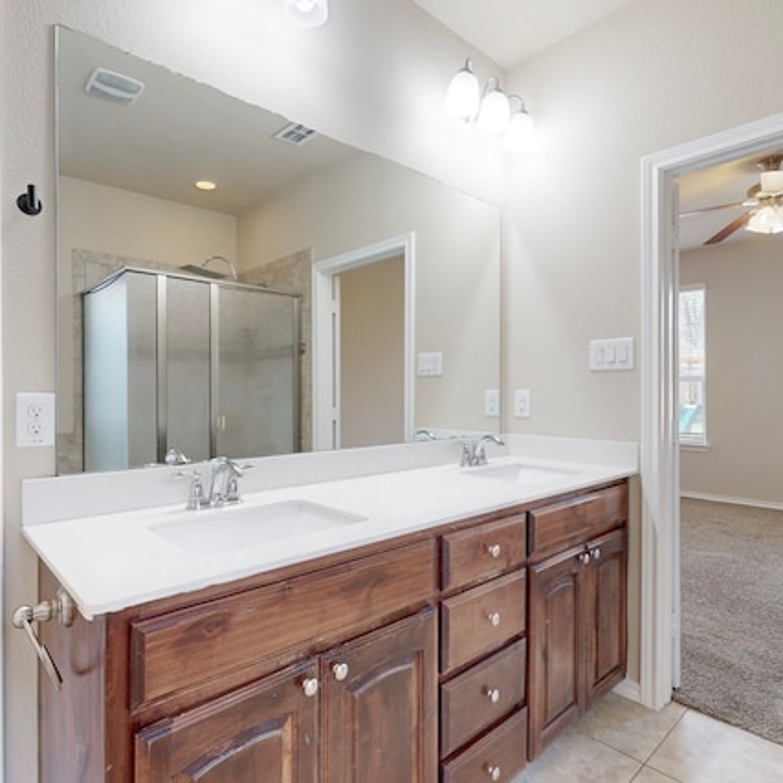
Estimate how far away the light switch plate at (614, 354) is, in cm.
194.1
